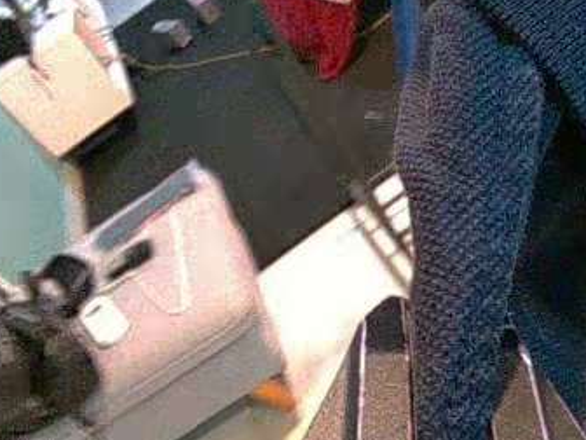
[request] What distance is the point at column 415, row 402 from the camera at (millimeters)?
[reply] 73 mm
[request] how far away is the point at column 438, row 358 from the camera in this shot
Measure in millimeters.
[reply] 72 mm
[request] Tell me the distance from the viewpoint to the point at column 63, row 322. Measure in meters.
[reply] 1.19 m
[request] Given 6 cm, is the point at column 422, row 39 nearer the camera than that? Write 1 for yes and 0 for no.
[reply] 0
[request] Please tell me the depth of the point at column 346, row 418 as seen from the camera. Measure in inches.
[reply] 3 in
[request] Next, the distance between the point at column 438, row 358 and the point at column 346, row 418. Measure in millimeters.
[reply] 12 mm
